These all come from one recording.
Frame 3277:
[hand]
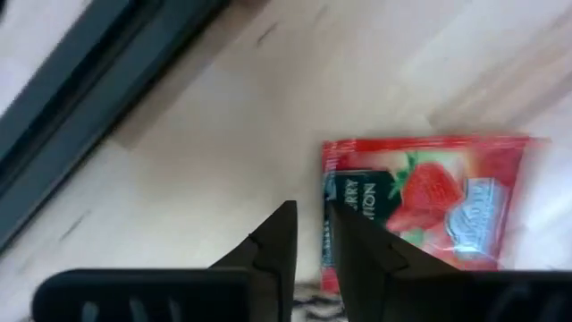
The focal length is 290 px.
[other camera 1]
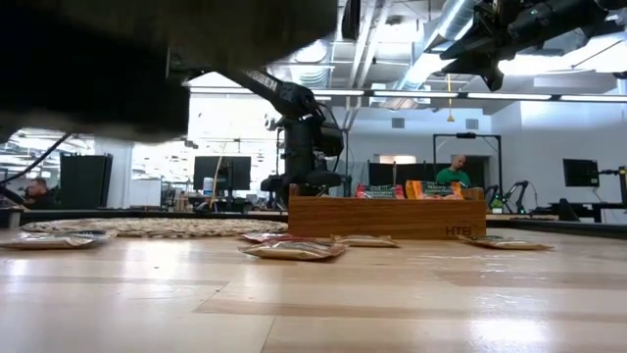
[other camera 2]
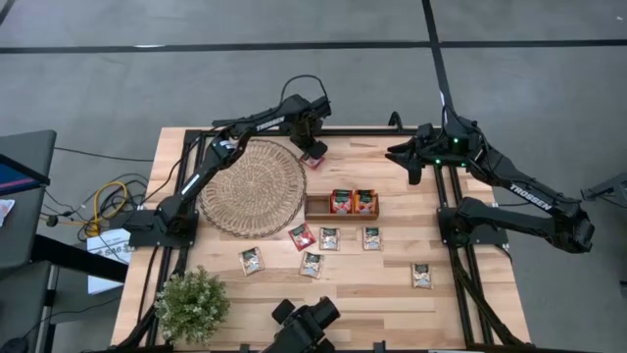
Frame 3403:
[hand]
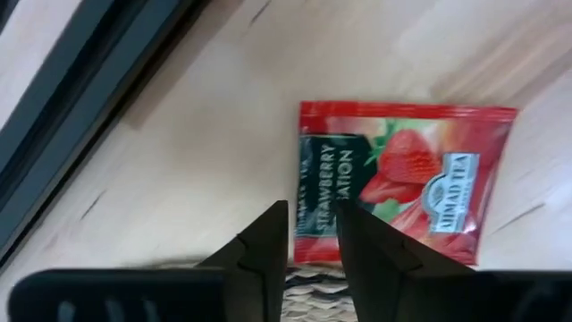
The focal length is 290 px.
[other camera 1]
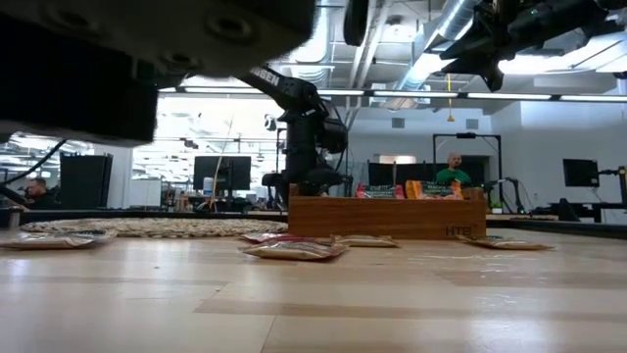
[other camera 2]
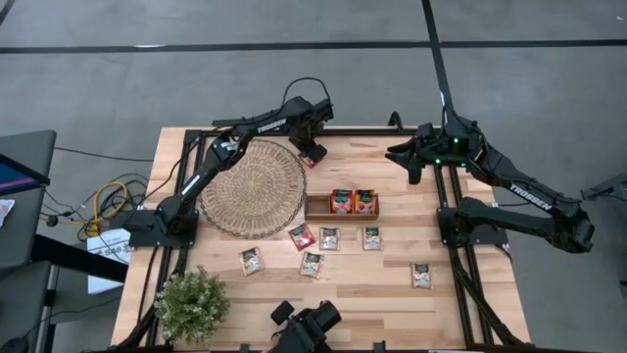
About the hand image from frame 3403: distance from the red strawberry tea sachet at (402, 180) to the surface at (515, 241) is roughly 0.061 m
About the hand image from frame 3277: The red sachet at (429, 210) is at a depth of 0.109 m.
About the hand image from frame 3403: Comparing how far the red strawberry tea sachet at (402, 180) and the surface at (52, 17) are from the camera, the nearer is the surface at (52, 17).
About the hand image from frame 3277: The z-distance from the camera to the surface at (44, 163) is 0.090 m.
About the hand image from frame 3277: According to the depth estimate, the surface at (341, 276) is 0.088 m from the camera.
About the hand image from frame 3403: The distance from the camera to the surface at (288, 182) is 0.112 m.
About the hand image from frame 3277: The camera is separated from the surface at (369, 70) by 0.096 m.
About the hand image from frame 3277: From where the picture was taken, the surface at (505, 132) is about 0.106 m away.
